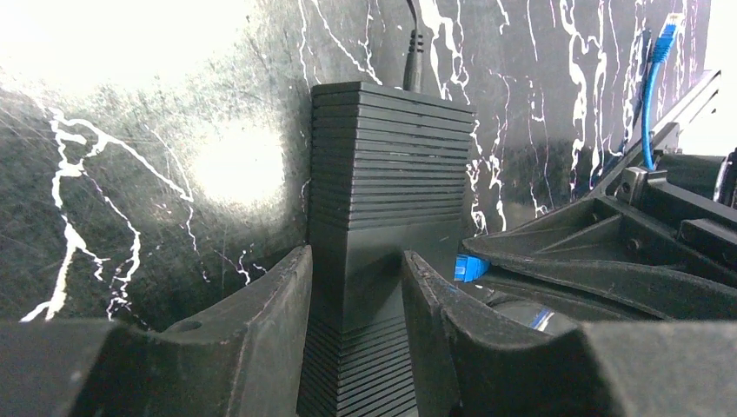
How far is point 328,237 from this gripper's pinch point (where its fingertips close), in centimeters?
1.6

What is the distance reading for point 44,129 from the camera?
0.313ft

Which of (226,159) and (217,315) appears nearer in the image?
(217,315)

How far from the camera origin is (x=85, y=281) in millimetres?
106

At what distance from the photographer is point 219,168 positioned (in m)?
0.125

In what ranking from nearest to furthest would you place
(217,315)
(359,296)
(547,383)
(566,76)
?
(547,383)
(217,315)
(359,296)
(566,76)

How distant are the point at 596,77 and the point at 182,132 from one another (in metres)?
0.315

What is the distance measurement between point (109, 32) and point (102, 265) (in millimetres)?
65

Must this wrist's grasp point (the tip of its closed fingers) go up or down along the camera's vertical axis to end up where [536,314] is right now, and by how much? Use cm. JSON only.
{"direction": "down", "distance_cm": 6.6}

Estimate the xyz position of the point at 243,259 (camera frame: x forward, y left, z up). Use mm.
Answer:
(136, 43, -17)

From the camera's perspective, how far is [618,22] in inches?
12.00

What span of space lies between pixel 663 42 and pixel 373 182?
403mm

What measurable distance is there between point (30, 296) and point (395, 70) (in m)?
0.149

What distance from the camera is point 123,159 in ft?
0.352

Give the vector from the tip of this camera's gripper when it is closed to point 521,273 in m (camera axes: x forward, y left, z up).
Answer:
(0.040, -0.083, -0.013)

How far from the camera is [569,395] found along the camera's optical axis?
0.036m

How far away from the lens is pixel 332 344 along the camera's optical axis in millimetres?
142

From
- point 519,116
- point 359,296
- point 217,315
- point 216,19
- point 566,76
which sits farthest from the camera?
point 566,76

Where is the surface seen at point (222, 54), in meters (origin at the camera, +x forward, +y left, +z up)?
(0.119, 0.045, 0.050)

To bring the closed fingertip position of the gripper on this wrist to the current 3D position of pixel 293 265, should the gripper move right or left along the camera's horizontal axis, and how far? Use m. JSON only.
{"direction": "left", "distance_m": 0.019}

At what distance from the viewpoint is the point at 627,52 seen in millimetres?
328

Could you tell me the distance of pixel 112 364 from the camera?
35 mm

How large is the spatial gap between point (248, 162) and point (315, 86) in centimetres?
3.8

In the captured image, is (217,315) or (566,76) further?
(566,76)

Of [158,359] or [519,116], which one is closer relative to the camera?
[158,359]

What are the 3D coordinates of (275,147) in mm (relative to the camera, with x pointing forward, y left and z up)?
(136, 31, 23)
